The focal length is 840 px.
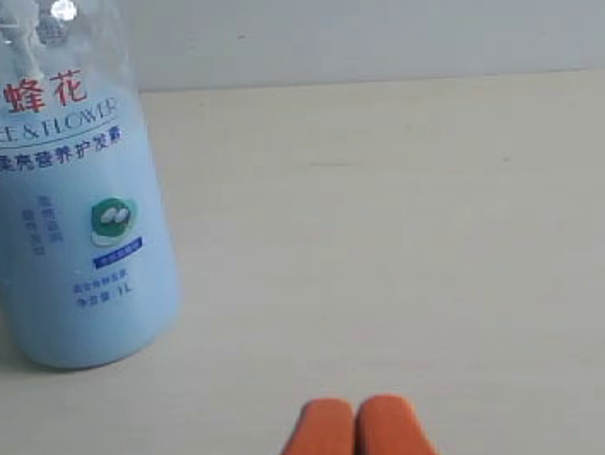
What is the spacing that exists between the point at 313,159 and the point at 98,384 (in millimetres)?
238

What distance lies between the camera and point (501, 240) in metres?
0.476

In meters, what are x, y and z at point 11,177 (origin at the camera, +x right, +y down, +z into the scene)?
(-0.121, -0.021, 0.358)

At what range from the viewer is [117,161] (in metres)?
0.374

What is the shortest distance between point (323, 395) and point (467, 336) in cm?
7.7

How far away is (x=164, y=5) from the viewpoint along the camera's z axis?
0.673 metres

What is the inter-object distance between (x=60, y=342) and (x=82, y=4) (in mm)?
158

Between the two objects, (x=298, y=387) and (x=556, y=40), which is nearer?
(x=298, y=387)

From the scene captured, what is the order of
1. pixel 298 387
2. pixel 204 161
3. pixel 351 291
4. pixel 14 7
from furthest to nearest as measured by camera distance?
pixel 204 161
pixel 351 291
pixel 298 387
pixel 14 7

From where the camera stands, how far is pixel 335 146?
0.598 metres

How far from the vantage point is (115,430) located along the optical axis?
38.1 centimetres

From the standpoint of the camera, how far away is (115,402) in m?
0.396

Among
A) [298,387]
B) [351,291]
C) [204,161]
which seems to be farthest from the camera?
[204,161]

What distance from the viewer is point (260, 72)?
0.698 metres

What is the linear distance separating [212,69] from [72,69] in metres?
0.362

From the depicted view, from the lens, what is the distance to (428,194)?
528mm

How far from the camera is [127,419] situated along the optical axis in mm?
385

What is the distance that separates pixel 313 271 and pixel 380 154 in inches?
5.59

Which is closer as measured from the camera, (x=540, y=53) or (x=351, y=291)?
(x=351, y=291)

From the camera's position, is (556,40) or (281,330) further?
(556,40)

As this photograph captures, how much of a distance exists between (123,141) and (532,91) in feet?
1.247

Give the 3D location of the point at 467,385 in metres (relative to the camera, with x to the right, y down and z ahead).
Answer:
(0.075, 0.072, 0.380)

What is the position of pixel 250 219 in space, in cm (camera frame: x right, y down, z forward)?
(-3.2, -0.5, 52.3)
